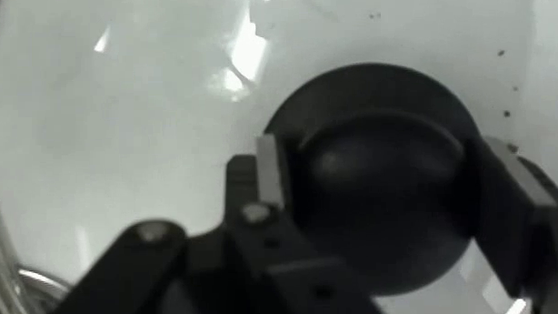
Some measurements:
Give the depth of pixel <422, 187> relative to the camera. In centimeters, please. The depth is 16.1 cm.
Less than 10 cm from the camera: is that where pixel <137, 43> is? No.
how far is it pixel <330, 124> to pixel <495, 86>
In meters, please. 0.074 m
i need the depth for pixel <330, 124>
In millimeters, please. It's about 163 mm away.
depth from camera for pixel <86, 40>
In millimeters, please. About 206 mm from the camera.
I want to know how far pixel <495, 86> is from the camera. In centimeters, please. Its depth is about 21.0 cm.
